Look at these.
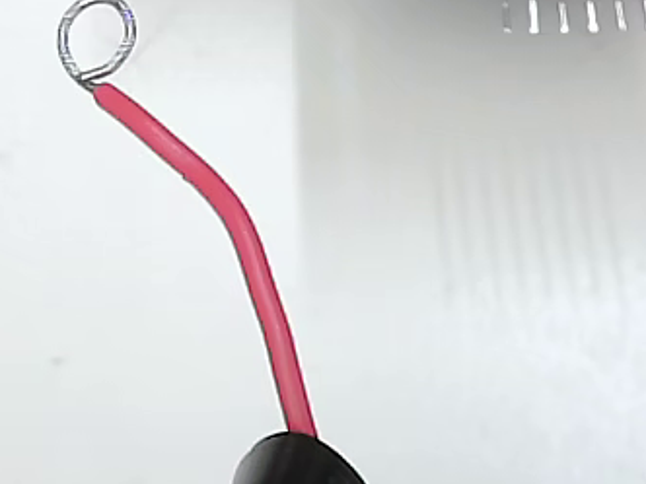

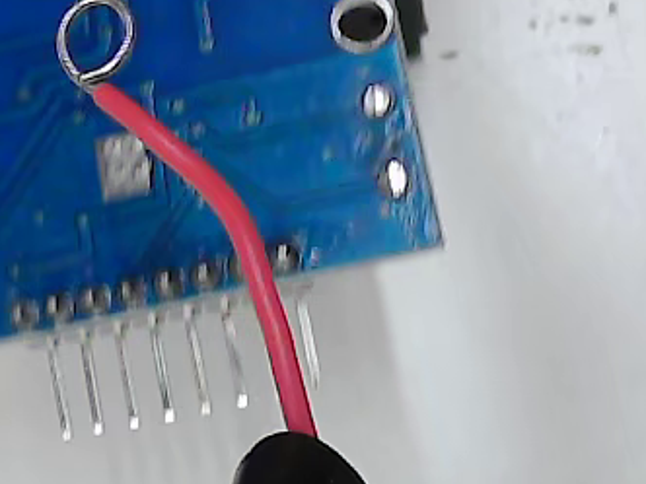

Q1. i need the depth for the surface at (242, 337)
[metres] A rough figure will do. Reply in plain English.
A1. 0.25 metres, roughly.

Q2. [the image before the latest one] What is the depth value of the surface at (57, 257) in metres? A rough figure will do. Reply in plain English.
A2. The camera is 0.30 metres from the surface at (57, 257).

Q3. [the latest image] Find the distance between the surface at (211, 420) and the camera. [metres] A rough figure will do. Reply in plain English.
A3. Its depth is about 0.25 metres.

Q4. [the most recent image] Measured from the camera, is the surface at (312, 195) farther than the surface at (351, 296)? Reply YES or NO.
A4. NO

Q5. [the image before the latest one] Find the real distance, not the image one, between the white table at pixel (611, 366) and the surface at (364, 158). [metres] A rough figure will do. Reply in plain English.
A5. Somewhere around 0.07 metres.

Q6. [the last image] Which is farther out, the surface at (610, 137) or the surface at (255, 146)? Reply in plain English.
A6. The more distant is the surface at (610, 137).

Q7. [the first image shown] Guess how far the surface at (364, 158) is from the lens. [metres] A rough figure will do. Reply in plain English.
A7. Its depth is about 0.31 metres.

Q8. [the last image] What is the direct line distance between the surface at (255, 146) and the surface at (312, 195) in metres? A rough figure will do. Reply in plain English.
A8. 0.01 metres or so.

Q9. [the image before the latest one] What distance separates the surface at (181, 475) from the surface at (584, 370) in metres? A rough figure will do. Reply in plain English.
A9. 0.09 metres or so.

